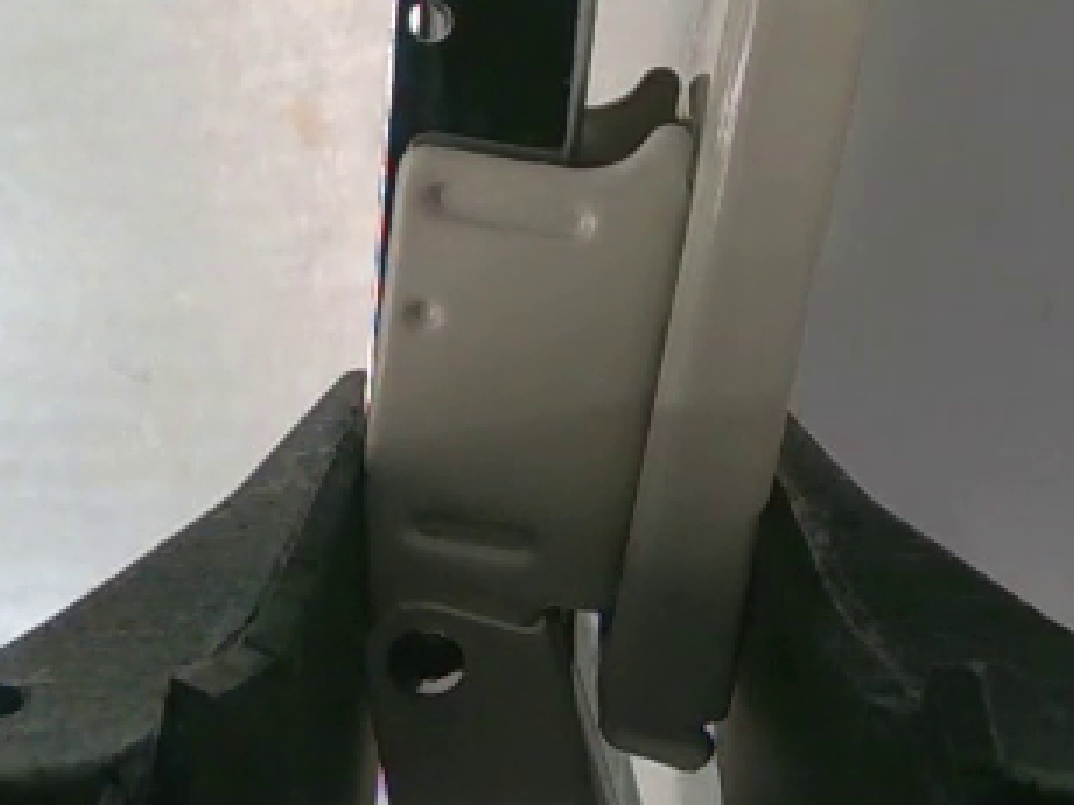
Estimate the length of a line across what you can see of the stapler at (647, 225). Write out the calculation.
Real size ≈ 3.0 cm
Opposite edges: (388, 199), (816, 242)
Size in pixels = √((816 − 388)² + (242 − 199)²) = 430 px
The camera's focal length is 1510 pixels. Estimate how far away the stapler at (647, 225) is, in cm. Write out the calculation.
Depth = focal length × real size ÷ size in pixels = 1510 × 3.0 ÷ 430 = 10.5 cm
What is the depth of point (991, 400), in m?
0.148
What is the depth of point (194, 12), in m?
0.163
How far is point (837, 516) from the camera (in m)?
0.104
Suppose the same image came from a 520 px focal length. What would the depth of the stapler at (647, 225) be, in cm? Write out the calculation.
Depth = focal length × real size ÷ size in pixels = 520 × 3.0 ÷ 430 = 3.6 cm
